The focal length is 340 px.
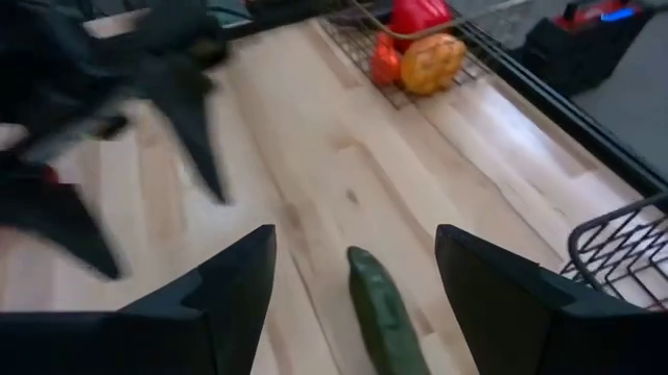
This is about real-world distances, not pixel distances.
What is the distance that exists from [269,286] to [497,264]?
6.0cm

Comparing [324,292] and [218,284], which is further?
[324,292]

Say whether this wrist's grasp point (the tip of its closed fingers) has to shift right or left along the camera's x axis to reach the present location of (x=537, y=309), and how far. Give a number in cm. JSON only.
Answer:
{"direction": "right", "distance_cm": 2.8}

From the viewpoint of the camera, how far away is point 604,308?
5.8cm

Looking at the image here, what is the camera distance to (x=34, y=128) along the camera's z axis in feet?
0.559

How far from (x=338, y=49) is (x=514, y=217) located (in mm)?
358

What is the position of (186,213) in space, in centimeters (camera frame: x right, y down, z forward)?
(-15.9, 3.0, 36.9)

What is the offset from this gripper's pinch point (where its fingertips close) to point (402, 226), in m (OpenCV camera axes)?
(0.061, 0.023, 0.238)

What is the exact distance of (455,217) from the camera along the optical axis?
35.0 cm

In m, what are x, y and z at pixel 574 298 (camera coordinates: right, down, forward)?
(0.044, 0.021, 0.062)

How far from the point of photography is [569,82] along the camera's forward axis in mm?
1531

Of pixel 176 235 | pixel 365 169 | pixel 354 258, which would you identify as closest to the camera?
pixel 354 258

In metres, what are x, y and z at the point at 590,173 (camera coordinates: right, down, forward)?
(0.288, -0.014, 0.375)

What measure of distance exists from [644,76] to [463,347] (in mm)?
2176

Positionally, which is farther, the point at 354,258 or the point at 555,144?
the point at 555,144

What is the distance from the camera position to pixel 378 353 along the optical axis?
0.840 ft

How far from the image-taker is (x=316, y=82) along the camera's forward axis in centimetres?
48.9

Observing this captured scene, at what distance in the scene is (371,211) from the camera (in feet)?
1.178

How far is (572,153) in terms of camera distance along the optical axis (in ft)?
1.287

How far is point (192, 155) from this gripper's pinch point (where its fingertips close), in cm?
11.7

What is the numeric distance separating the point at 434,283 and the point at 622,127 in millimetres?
1753

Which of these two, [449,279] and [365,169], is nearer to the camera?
[449,279]

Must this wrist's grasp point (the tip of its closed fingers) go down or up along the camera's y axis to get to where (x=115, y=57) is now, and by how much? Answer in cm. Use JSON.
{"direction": "up", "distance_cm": 8.9}

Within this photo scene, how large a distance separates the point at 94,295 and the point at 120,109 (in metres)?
0.224

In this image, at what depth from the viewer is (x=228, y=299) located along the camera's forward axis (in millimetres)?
67

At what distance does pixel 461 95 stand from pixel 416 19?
12.0 centimetres

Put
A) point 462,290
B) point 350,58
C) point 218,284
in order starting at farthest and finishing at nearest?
1. point 350,58
2. point 462,290
3. point 218,284
